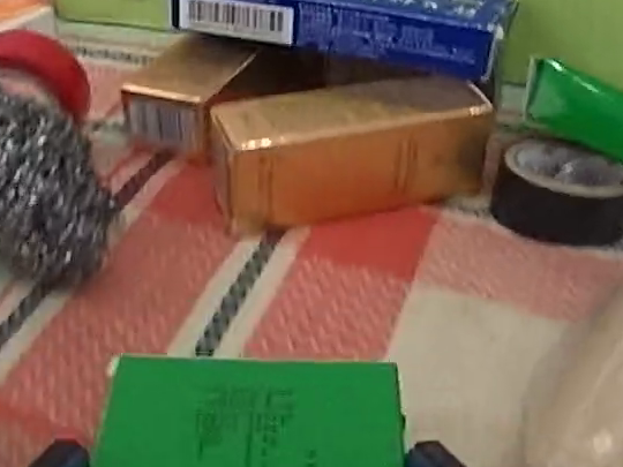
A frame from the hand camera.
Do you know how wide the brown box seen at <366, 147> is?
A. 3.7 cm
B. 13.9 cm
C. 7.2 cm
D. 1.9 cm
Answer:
A. 3.7 cm
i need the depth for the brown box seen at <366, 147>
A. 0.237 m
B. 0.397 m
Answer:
A. 0.237 m
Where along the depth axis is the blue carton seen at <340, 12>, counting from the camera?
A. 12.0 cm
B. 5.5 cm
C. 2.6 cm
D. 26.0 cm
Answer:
D. 26.0 cm
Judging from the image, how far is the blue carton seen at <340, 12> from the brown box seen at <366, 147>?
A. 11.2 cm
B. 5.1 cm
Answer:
B. 5.1 cm
